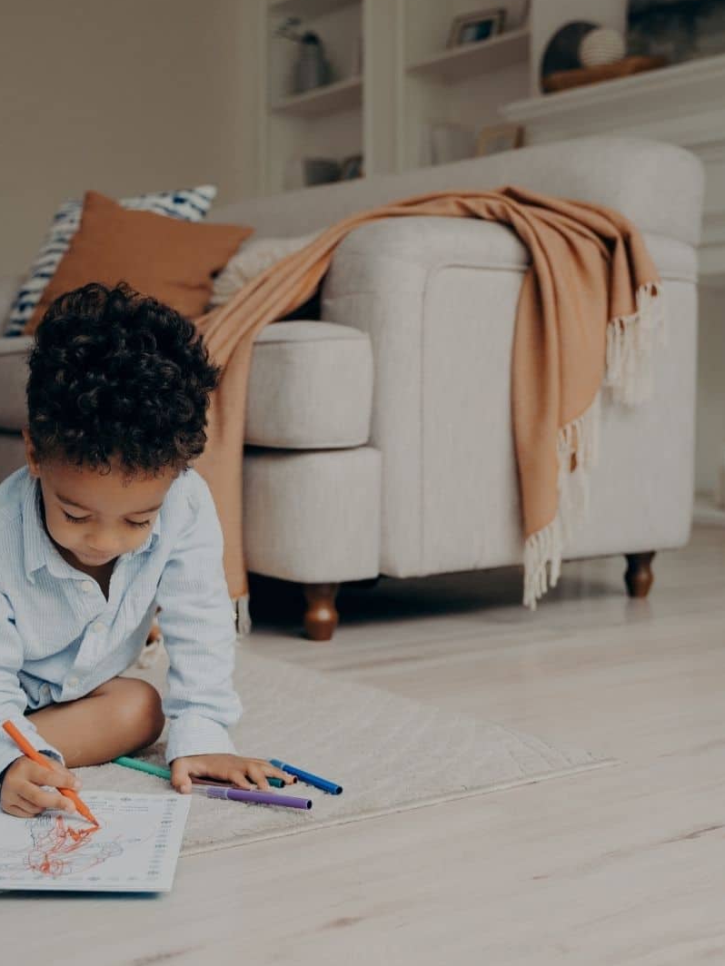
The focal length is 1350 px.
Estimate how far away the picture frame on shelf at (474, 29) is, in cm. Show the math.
Edges: (449, 33), (507, 20)
Actual size across the line of sight ≈ 21.1 cm
Size in the image = √((507 − 449)² + (33 − 20)²) = 59 px
Depth = focal length × actual size ÷ size in the image = 1350 × 21.1 ÷ 59 = 482.8 cm
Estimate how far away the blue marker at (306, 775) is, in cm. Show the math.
Edges: (270, 762), (342, 793)
Actual size across the line of sight ≈ 6.9 cm
Size in the image = √((342 − 270)² + (793 − 762)²) = 78 px
Depth = focal length × actual size ÷ size in the image = 1350 × 6.9 ÷ 78 = 119.4 cm
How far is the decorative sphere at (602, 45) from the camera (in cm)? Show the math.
Edges: (579, 47), (626, 47)
Actual size across the line of sight ≈ 13.5 cm
Size in the image = 626 − 579 = 47 px
Depth = focal length × actual size ÷ size in the image = 1350 × 13.5 ÷ 47 = 387.8 cm
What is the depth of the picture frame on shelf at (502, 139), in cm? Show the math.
Edges: (476, 142), (524, 134)
Actual size across the line of sight ≈ 16.2 cm
Size in the image = √((524 − 476)² + (142 − 134)²) = 49 px
Depth = focal length × actual size ÷ size in the image = 1350 × 16.2 ÷ 49 = 446.3 cm
